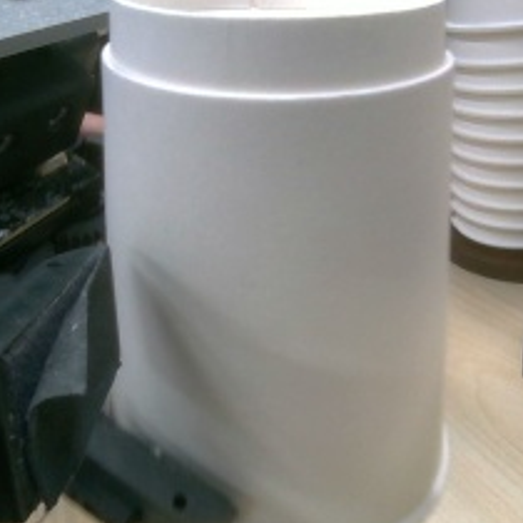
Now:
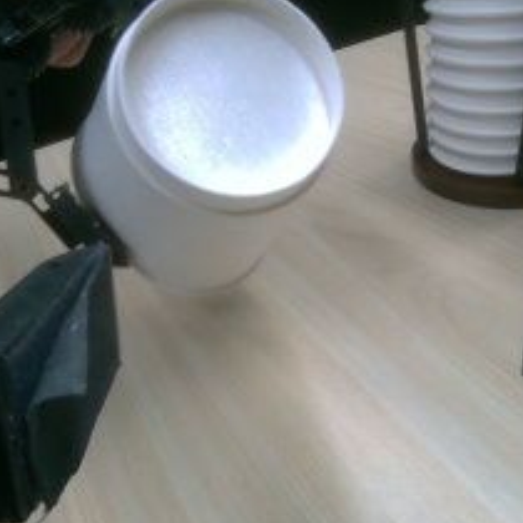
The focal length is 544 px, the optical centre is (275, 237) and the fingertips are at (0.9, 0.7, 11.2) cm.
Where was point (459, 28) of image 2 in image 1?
[482, 105]
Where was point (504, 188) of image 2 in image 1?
out of view
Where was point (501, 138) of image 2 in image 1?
out of view
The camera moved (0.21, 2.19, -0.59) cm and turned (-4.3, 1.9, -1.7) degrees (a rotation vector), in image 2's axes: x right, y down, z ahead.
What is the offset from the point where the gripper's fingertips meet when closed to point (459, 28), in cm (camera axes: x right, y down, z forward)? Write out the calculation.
Same point in image 1: (482, 105)
Lens distortion: small
Without the rotation = (482, 105) rotated by (4.3, -1.9, 1.7) degrees = (470, 69)
Shift in y = 69 − 28 = 41 px
Pixels from centre = 69 − 237 = -168 px
Depth = (focal length × move down − pixels from centre × move ahead) / shift = (544 × 2.19 − (-168) × (-0.59)) / 41 = (1191.36 − 99.12) / 41 = 1092.24 / 41 = 26.6 cm
Right of the camera = (x − centre x) × depth / focal length = (459 − 275) × 26.6 / 544 = 9.0 cm
Down from the camera = (y − centre y) × depth / focal length = (28 − 237) × 26.6 / 544 = -10.2 cm
Offset = (right, down, depth) − fingertips = (9.0, -10.2, 26.6) − (0.9, 0.7, 11.2) = (8.1, -10.9, 15.4) cm
Is that point where the fingertips would close? no
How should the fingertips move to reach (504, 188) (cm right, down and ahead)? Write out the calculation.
Same point in image 1: out of view, so can't triangulate
Depth by eye ≈ 29.3 cm
Right of the camera = (x − centre x) × depth / focal length = (504 − 275) × 29.3 / 544 = 12.3 cm
Down from the camera = (y − centre y) × depth / focal length = (188 − 237) × 29.3 / 544 = -2.6 cm
Offset = (right, down, depth) − fingertips = (12.3, -2.6, 29.3) − (0.9, 0.7, 11.2) = (11.4, -3.3, 18.1) cm
Is that point where the fingertips would close? no
